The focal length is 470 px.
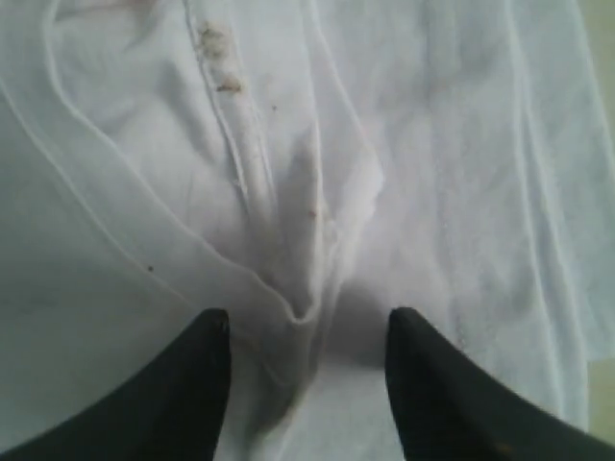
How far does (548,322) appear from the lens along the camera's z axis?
4.88 inches

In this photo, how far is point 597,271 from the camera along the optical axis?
0.412 ft

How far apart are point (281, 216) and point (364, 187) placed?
0.023m

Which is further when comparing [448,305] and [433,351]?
[448,305]

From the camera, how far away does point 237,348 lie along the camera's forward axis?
4.85 inches

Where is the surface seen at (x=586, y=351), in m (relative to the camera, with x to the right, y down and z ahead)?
(0.074, 0.036, 0.125)

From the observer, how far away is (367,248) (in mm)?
125

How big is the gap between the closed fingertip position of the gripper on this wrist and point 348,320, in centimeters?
1.2

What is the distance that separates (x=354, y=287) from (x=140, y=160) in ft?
0.210

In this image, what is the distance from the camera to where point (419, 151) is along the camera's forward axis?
12.7cm

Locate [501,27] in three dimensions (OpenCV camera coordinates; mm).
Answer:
(51, -48, 125)

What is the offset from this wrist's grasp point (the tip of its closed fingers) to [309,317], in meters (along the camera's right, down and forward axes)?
(0.000, -0.007, 0.001)

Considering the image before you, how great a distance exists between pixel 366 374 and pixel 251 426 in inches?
1.29

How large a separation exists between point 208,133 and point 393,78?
5.1 cm

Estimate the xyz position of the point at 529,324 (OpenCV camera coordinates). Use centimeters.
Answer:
(5.8, 2.9, 12.4)

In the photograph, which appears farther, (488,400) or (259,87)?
(259,87)

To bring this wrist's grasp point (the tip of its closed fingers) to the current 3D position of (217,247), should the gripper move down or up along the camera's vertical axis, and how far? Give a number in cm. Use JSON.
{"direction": "up", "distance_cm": 2.5}

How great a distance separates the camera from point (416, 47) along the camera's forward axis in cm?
12.7

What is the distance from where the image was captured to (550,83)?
125mm

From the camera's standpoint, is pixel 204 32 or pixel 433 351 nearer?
pixel 433 351

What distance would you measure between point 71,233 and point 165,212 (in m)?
0.024

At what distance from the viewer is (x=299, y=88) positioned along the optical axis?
4.88 inches

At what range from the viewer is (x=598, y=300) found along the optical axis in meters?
0.126

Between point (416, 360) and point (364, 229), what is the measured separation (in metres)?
0.040

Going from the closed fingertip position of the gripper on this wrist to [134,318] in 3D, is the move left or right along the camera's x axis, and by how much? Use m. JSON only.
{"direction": "left", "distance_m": 0.045}
